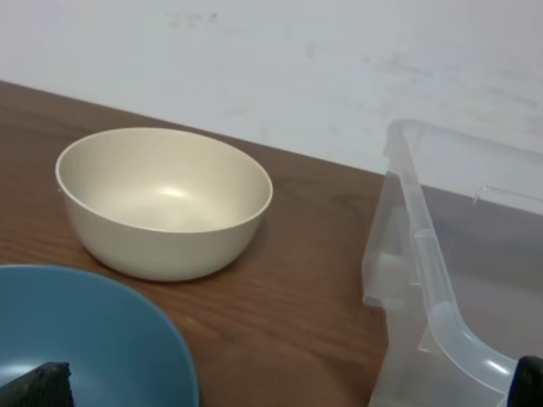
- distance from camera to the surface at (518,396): 81 mm.
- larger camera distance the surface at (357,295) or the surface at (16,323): The surface at (357,295).
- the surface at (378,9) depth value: 518 mm.
